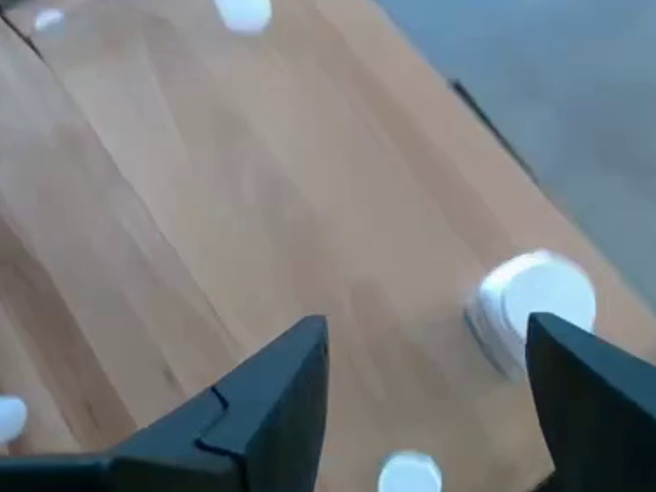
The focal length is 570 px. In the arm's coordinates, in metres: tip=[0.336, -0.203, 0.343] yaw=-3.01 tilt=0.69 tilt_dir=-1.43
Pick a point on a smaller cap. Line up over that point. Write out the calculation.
Smaller cap: at (409, 475)
Where the gripper would land: (404, 398)
Error right in the picture: about 0.000 m
Error up in the picture: about -0.035 m
Picture right, in the arm's axes = (cos(yaw), sin(yaw)) = (cos(-3.01), sin(-3.01)) = (-0.991, -0.131)
Picture up, in the arm's axes = (-sin(yaw), cos(yaw)) = (0.131, -0.991)
Move = error right * picture right + error up * picture up = 0.000 * (-0.991, -0.131) + (-0.035) * (0.131, -0.991) = (-0.005, 0.035) m
Goal = tip + move = (0.336, -0.203) + (-0.005, 0.035) = (0.331, -0.168) m
Length of the move = sqrt((-0.005)^2 + 0.035^2) = 0.035 m
Lined up to begin with (within 0.02 m)? 0.035 >= 0.02, so no
